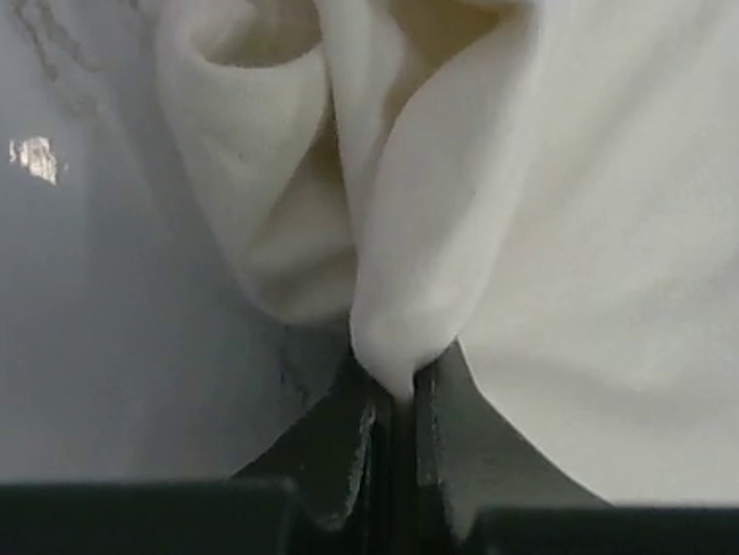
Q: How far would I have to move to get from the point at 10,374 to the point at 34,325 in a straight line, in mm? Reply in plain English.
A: The point at 34,325 lies at a distance from the point at 10,374 of about 7 mm.
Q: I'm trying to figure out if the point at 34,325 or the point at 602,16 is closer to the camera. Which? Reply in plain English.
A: Of the point at 34,325 and the point at 602,16, the one in front from the camera's view is the point at 34,325.
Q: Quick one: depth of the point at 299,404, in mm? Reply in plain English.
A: The depth of the point at 299,404 is 147 mm.
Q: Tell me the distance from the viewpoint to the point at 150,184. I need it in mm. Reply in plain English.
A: The z-distance from the camera to the point at 150,184 is 115 mm.
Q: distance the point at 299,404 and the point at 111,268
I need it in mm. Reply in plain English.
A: The distance of the point at 299,404 from the point at 111,268 is about 48 mm.
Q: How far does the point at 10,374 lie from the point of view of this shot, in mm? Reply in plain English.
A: From the lens, the point at 10,374 is about 110 mm away.
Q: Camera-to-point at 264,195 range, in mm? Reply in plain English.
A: The point at 264,195 appears at a camera distance of 122 mm.
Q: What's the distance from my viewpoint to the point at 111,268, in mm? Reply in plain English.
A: The point at 111,268 sits 115 mm from the camera.
